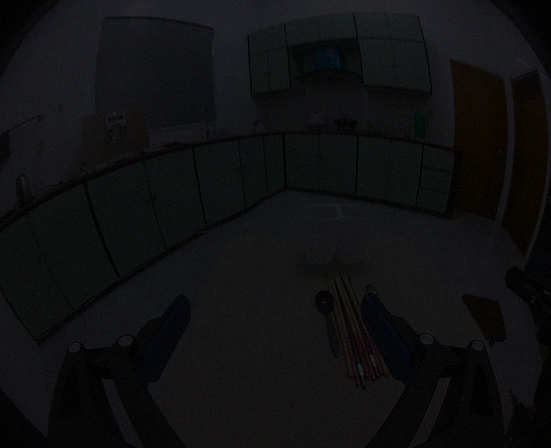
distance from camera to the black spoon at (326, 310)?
351 millimeters.
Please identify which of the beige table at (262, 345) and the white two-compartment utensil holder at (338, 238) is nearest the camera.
The beige table.
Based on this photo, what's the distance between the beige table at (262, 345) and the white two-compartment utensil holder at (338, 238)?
267 millimeters.
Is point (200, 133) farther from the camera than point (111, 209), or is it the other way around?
Point (200, 133).
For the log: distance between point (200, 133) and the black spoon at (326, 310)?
2277 millimeters.
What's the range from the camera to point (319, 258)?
467 millimeters.
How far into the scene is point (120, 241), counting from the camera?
1117 millimeters.
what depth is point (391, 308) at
338 millimeters.
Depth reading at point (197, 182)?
1576 millimeters.
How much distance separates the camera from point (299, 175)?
2594 millimeters.
